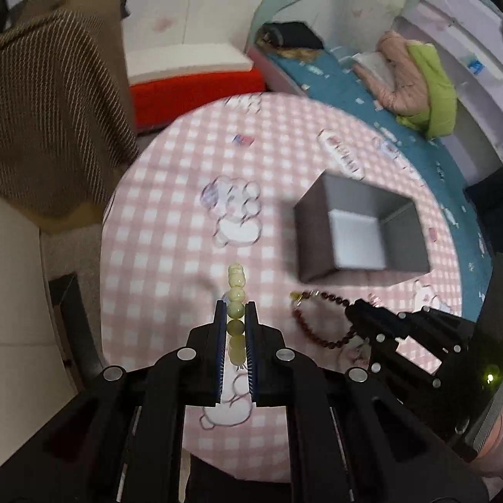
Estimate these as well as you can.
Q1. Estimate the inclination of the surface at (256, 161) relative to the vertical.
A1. Approximately 90 deg.

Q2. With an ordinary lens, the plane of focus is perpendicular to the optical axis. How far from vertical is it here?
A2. Approximately 66 deg.

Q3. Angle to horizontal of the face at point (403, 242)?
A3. Approximately 88 deg.

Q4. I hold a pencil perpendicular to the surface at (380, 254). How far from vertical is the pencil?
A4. Approximately 1 deg.

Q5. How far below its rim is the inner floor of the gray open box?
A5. Approximately 6.5 centimetres.

